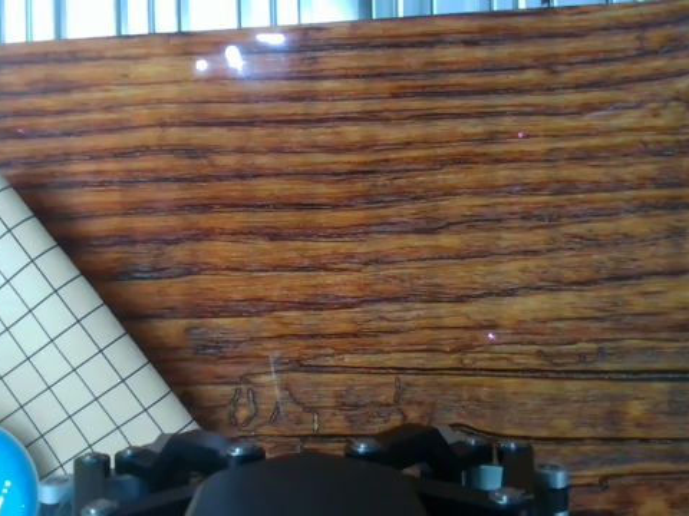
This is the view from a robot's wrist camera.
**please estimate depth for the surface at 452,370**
42.1 cm

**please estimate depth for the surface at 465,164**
42.1 cm

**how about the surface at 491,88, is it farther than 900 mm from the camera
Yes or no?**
no

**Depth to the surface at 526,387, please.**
42.3 cm

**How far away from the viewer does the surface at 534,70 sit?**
42.4 cm

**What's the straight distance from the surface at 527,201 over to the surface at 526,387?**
12.0 cm

